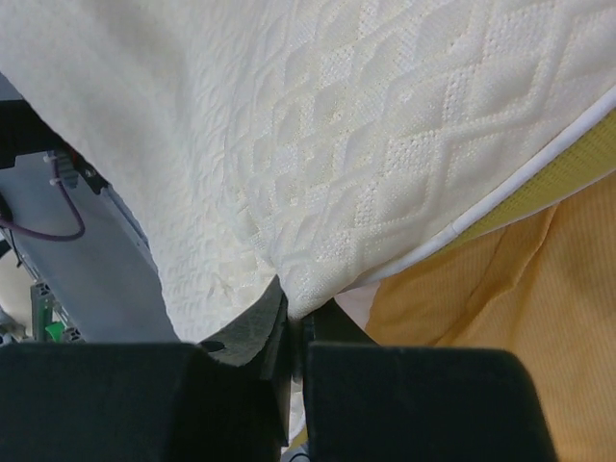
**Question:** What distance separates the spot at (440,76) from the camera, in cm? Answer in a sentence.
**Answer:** The z-distance from the camera to the spot at (440,76) is 8.2 centimetres.

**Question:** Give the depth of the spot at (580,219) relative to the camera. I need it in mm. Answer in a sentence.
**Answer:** Relative to the camera, the spot at (580,219) sits at a depth of 181 millimetres.

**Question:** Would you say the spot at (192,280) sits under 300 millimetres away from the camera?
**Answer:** yes

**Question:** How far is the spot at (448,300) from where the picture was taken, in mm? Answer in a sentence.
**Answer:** Measured from the camera, the spot at (448,300) is 242 millimetres away.

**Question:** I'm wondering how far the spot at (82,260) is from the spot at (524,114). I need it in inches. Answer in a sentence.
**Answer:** As the crow flies, the spot at (524,114) to the spot at (82,260) is 27.0 inches.

